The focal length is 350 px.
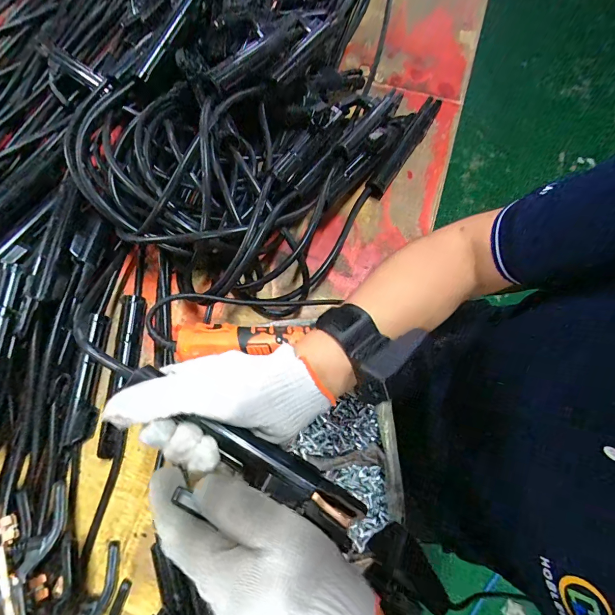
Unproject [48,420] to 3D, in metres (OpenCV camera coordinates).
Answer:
(-0.295, 0.128, 0.402)

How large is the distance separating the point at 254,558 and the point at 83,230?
0.422 m

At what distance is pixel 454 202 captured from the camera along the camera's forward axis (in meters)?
0.653

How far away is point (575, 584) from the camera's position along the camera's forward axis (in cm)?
19.8

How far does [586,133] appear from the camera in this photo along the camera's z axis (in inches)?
18.82

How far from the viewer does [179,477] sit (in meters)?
0.243

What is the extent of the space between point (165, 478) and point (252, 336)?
15.8 centimetres

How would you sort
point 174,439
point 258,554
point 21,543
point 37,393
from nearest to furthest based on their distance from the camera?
1. point 258,554
2. point 174,439
3. point 21,543
4. point 37,393

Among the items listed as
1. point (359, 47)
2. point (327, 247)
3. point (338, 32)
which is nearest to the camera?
point (327, 247)

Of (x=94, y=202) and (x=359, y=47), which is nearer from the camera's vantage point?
(x=94, y=202)

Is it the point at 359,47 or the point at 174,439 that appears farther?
the point at 359,47

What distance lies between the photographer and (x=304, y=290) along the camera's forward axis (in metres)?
0.442

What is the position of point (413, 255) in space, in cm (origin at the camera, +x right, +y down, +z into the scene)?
(9.3, -4.6, 31.0)

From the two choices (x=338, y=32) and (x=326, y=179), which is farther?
(x=338, y=32)

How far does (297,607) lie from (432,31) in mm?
752

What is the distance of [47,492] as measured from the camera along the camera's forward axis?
38.3cm

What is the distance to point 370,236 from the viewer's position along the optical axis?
0.505 metres

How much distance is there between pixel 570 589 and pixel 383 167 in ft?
1.572

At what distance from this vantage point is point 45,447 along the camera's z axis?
0.395 meters

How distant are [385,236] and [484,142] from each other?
0.202m

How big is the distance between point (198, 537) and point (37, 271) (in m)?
0.353

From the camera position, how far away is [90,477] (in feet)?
1.353

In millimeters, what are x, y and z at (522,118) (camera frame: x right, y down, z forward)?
(275, -242, 453)
